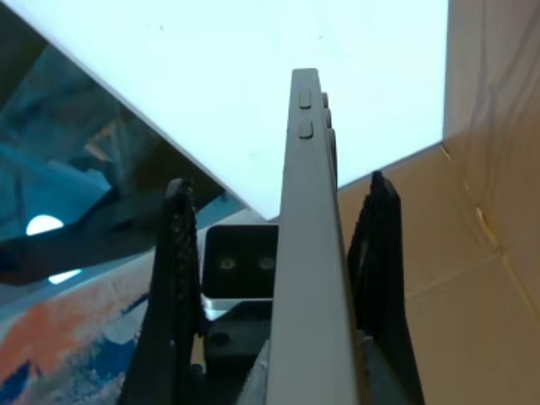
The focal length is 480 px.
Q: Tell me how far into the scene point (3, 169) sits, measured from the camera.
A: Approximately 23.5 inches.
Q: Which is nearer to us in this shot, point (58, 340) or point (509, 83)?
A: Point (509, 83).
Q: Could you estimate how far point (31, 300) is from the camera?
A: Approximately 38.1 inches.
